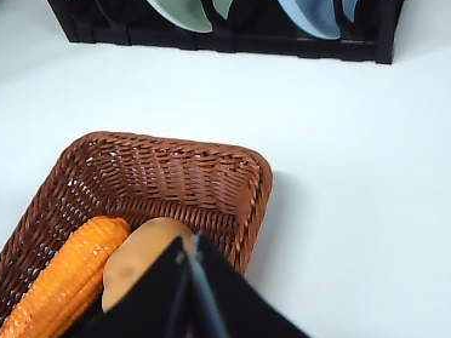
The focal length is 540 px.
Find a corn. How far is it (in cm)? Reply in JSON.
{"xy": [66, 280], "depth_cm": 40.4}
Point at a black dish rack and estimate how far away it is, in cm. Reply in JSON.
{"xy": [229, 26], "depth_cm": 60.6}
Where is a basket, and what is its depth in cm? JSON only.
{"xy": [158, 145], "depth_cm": 45.9}
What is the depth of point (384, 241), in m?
0.429
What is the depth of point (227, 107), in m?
0.566
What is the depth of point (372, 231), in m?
0.437
